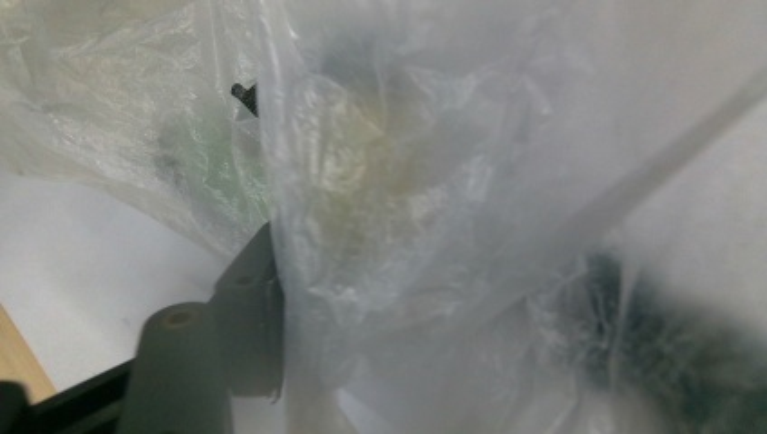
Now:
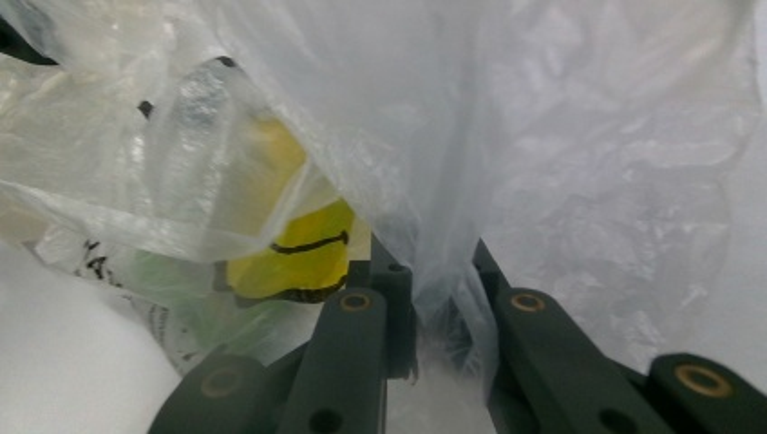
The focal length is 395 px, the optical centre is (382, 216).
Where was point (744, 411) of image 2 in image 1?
on the gripper
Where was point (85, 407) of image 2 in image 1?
[110, 278]
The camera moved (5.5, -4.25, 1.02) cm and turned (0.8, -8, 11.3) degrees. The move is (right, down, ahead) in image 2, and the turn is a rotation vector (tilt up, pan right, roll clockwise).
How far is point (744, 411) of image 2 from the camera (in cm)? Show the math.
Match in image 1: it moves with the camera, so can't triangulate
Depth ≈ 5.0 cm
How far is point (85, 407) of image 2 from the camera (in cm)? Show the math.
Match in image 1: (110, 278)
Lens distortion: small
With the camera's turn undone = (110, 278) rotated by (-0.8, 8, -11.3) degrees = (200, 322)
Disparity in x = 200 - 85 = 115 px
Pixels from centre = 200 - 382 = -182 px
Depth = (focal length × move right - pixels from centre × move ahead) / disparity = (395 × 5.5 - (-182) × 1.02) / 115 = (2172.5 - (-185.64)) / 115 = 2358.14 / 115 = 20.5 cm
